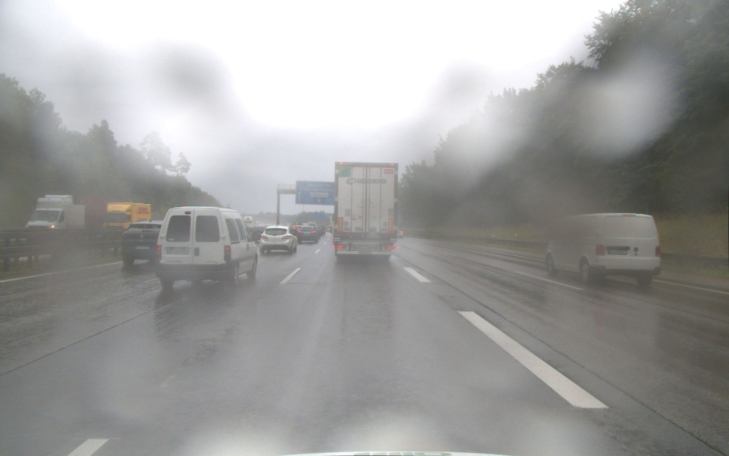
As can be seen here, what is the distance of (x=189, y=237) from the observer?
13829mm

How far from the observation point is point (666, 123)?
150 ft

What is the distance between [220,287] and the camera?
13.9 metres

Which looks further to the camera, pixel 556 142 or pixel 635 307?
pixel 556 142

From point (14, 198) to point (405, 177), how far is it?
69.9 meters

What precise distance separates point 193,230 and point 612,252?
34.2 ft

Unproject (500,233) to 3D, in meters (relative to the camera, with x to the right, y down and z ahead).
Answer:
(13.94, 0.95, 65.80)

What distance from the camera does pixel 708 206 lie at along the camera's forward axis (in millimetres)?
36706

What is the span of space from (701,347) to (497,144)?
72.1 m

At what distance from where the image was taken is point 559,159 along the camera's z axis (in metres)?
68.7

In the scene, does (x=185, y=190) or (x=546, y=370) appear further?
(x=185, y=190)

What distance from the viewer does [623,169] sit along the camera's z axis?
51.3m

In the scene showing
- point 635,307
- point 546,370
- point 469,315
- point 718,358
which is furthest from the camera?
point 635,307

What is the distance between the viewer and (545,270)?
22.2 m

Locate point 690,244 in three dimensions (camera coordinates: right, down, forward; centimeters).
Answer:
(1499, 88, 2877)

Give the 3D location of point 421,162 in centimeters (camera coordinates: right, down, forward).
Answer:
(207, -237, 2489)

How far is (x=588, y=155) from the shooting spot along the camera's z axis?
54.5 meters

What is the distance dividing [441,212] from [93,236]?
14.2 meters

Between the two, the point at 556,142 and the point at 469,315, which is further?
the point at 556,142

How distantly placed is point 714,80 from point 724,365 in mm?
34920

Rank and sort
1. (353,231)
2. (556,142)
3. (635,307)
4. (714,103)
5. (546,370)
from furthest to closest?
(556,142) → (714,103) → (353,231) → (635,307) → (546,370)

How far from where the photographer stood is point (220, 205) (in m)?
13.9

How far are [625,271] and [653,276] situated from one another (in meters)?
0.79
